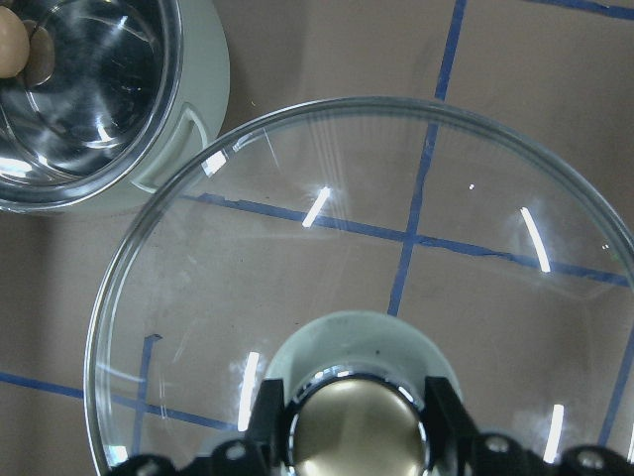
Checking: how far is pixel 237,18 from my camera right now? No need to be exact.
0.44 metres
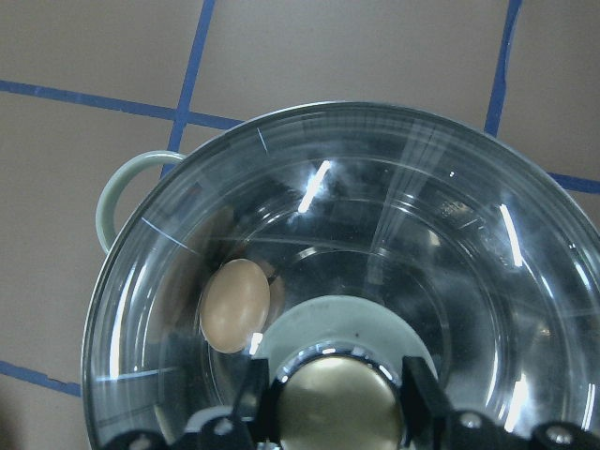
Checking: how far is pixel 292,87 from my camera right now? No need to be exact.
0.35 metres
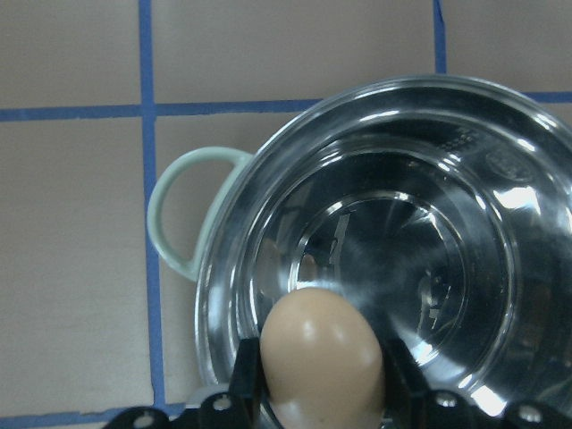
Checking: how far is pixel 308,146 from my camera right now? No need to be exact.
0.22 metres
